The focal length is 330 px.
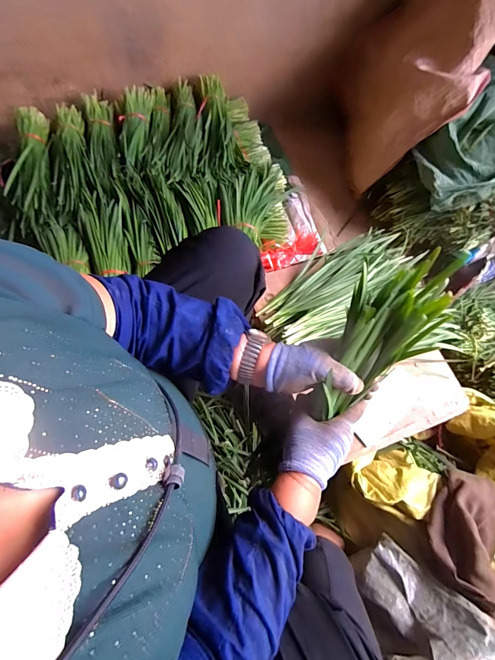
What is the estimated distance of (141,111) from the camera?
3.346 ft

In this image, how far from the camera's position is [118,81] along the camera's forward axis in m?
1.07

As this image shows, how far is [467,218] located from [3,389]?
1217mm

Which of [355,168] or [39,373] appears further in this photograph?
[355,168]

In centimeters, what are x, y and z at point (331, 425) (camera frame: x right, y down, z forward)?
(11.0, 12.5, 42.8)

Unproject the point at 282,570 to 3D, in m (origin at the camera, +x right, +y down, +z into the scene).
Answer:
(0.037, 0.257, 0.348)

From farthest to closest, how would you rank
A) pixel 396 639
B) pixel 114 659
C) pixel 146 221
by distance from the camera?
pixel 146 221, pixel 396 639, pixel 114 659

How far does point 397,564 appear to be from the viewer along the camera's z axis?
584 mm

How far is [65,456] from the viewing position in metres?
0.23

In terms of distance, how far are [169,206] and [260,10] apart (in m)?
0.76

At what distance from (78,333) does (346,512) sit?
0.69m

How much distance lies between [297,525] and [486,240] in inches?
41.24

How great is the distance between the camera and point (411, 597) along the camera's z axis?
560mm

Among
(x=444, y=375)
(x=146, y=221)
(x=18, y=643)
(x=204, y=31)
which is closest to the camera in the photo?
(x=18, y=643)

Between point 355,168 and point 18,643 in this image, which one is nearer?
point 18,643

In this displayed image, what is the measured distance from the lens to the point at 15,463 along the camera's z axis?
0.19 meters

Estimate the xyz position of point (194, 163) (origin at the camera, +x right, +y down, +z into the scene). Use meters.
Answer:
(-0.156, -0.492, 0.965)

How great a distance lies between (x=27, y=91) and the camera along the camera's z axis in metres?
1.04

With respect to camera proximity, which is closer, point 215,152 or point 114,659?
point 114,659

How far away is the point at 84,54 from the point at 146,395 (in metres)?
1.21

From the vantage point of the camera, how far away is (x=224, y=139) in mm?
1000

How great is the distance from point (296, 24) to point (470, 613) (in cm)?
161.3

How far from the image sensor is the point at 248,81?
128.7 centimetres
